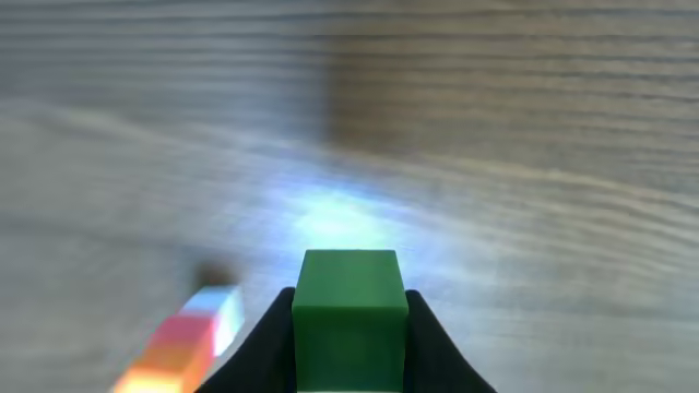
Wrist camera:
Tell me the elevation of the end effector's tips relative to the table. 112 mm
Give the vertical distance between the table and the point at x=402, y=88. 0 mm
